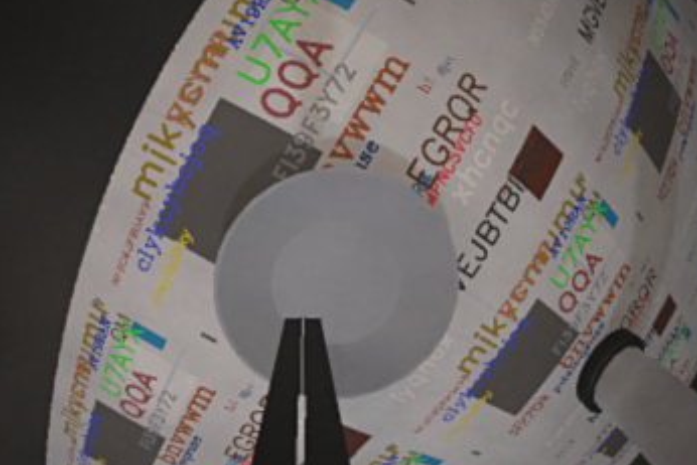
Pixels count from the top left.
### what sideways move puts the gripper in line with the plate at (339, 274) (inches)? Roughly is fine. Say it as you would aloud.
Right by one inch.

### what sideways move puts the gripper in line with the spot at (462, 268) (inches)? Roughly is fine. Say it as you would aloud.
Right by four inches.

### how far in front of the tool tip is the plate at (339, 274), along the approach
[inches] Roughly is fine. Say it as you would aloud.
Four inches.

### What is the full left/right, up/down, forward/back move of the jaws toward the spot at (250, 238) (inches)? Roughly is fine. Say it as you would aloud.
Left by one inch, up by one inch and forward by four inches.

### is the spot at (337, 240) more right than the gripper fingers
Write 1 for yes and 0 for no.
1

